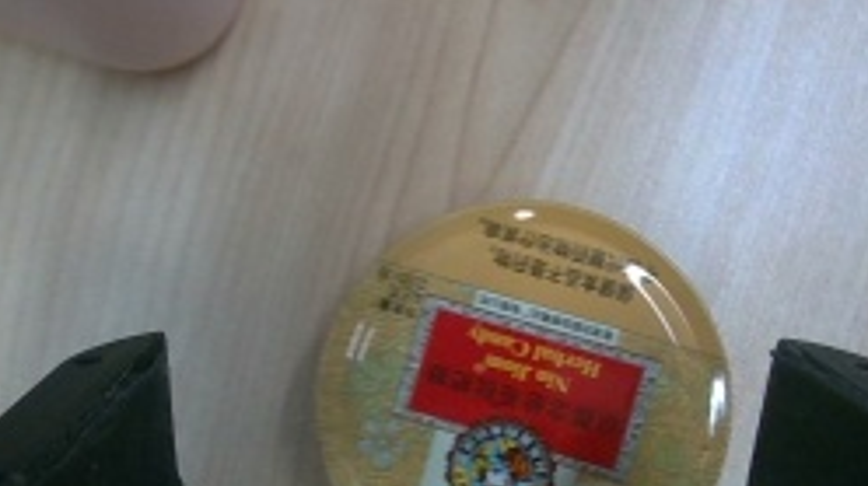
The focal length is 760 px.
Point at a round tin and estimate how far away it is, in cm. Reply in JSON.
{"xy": [526, 414], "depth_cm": 12.7}
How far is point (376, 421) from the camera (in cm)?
12.9
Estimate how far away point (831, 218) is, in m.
0.15
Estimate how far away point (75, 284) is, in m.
0.16
